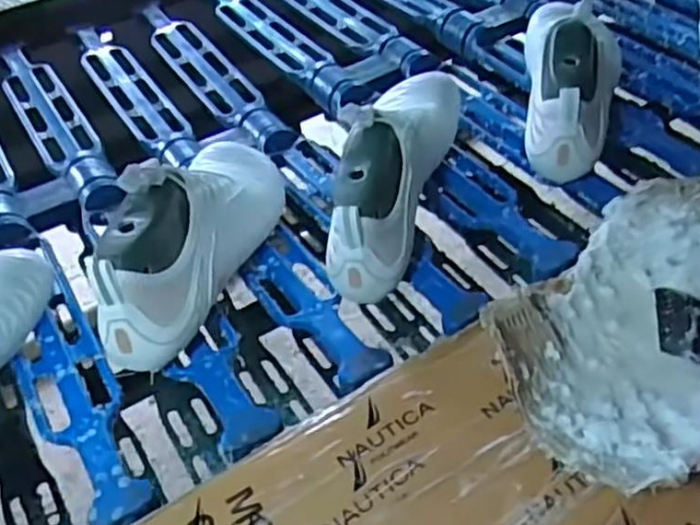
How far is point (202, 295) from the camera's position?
562 mm

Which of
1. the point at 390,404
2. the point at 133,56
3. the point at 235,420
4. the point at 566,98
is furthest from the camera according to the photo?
the point at 133,56

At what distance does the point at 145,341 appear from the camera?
523 millimetres

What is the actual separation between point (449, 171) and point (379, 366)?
24.3 centimetres

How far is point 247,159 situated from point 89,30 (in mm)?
458

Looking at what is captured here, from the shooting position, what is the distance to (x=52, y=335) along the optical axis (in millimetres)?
597

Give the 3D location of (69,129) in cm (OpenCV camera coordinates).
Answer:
(-31.6, -15.0, 82.8)

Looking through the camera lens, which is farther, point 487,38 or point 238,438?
point 487,38

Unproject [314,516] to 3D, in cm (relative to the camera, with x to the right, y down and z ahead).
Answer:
(-2.0, 14.5, 41.7)

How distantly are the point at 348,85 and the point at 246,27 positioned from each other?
23.2 centimetres

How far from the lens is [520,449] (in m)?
0.431

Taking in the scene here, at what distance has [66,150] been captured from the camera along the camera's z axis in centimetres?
79.6

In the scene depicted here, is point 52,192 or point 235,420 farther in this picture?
point 52,192

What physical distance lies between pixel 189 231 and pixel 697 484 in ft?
1.270

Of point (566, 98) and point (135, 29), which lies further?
point (135, 29)

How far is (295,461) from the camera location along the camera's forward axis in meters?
0.443

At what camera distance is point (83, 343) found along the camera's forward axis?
0.600m

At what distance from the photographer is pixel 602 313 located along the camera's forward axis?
480 mm

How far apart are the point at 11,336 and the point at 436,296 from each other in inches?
13.16

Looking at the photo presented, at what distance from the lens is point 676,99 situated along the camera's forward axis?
753mm

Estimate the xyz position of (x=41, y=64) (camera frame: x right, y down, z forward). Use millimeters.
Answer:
(-394, -253, 941)

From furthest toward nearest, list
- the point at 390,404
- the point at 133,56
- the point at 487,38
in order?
the point at 133,56 > the point at 487,38 > the point at 390,404

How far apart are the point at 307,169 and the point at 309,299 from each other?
0.199 meters
